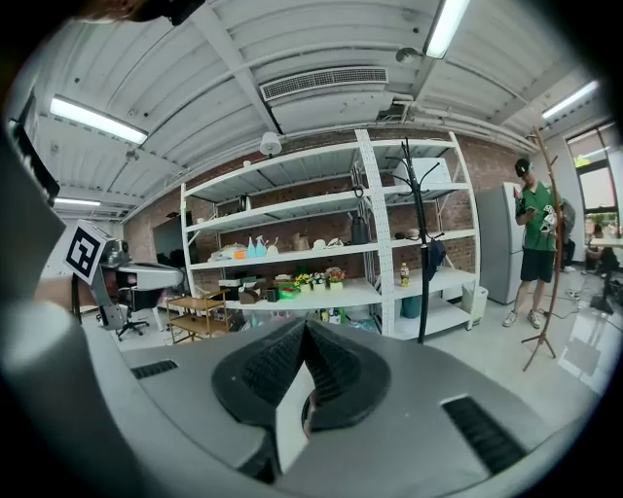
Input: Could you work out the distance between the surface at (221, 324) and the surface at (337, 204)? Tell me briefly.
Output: Approximately 1.61 m.
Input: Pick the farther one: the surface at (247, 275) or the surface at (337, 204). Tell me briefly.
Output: That would be the surface at (247, 275).
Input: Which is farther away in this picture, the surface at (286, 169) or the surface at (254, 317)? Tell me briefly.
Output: The more distant is the surface at (254, 317).
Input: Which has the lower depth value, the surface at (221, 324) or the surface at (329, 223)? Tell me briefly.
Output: The surface at (221, 324) is closer.
